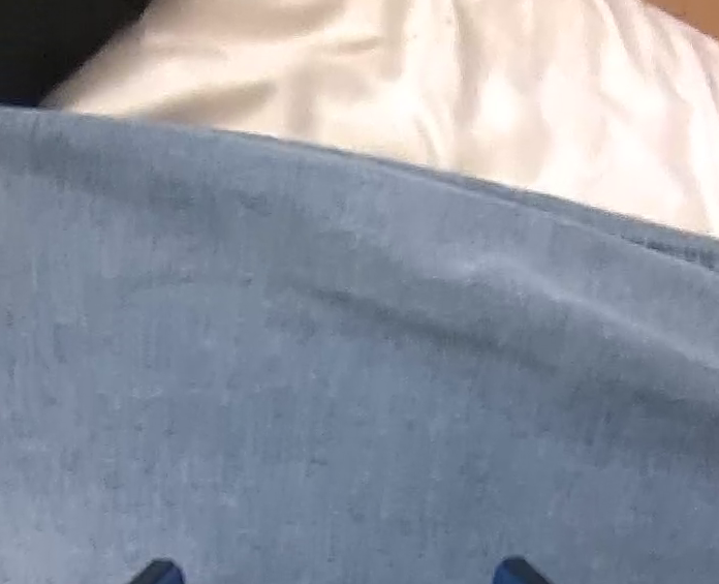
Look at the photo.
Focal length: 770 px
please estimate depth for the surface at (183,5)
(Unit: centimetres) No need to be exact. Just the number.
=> 23
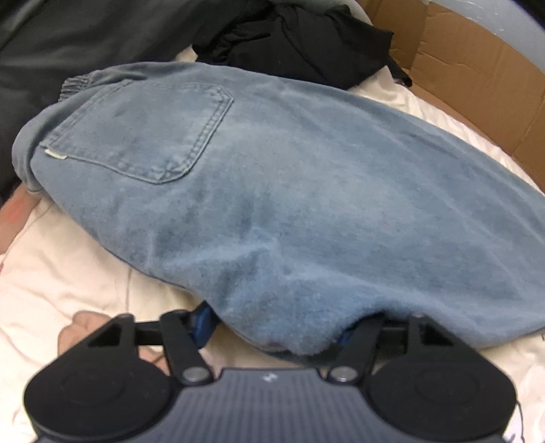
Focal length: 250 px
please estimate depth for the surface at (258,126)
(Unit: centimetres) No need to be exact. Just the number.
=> 22
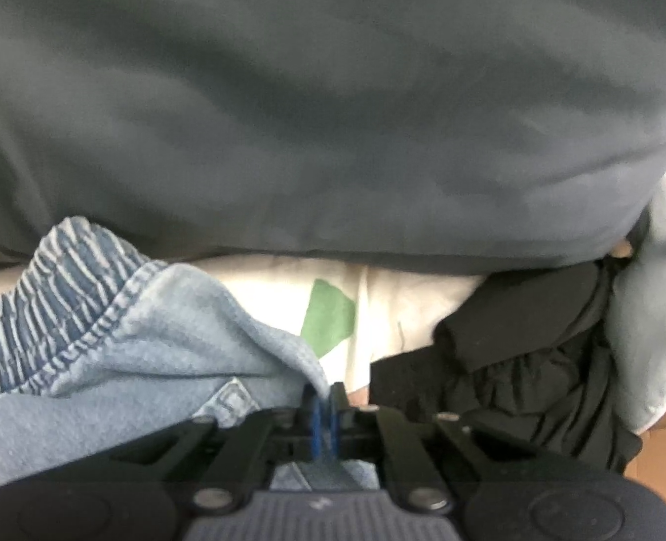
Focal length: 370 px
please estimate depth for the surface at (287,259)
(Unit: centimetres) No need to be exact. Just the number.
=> 22
